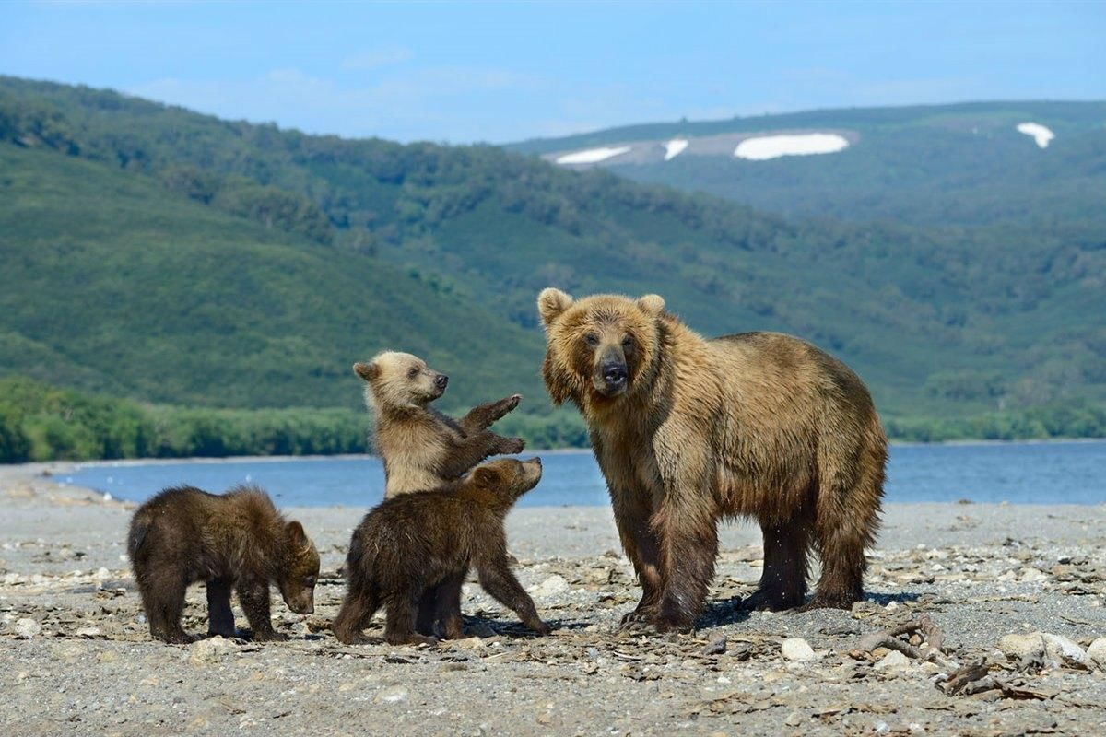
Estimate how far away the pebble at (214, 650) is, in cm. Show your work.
Endpoints: (189, 656), (239, 646)
Physical size ≈ 25.5 cm
Apparent size = √((239 - 189)² + (656 - 646)²) = 51 px
Focal length ≈ 3330 px
Depth = focal length · physical size / apparent size = 3330 · 25.5 / 51 = 1665.0 cm
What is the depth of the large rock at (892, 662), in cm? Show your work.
Endpoints: (874, 663), (911, 665)
Physical size ≈ 16.7 cm
Apparent size = √((911 - 874)² + (665 - 663)²) = 37 px
Depth = focal length · physical size / apparent size = 3330 · 16.7 / 37 = 1503.0 cm
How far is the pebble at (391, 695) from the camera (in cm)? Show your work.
Endpoints: (375, 698), (408, 692)
Physical size ≈ 14.9 cm
Apparent size = √((408 - 375)² + (698 - 692)²) = 34 px
Depth = focal length · physical size / apparent size = 3330 · 14.9 / 34 = 1459.3 cm
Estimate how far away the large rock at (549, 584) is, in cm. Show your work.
Endpoints: (531, 594), (566, 580)
Physical size ≈ 25.5 cm
Apparent size = √((566 - 531)² + (594 - 580)²) = 38 px
Depth = focal length · physical size / apparent size = 3330 · 25.5 / 38 = 2234.6 cm
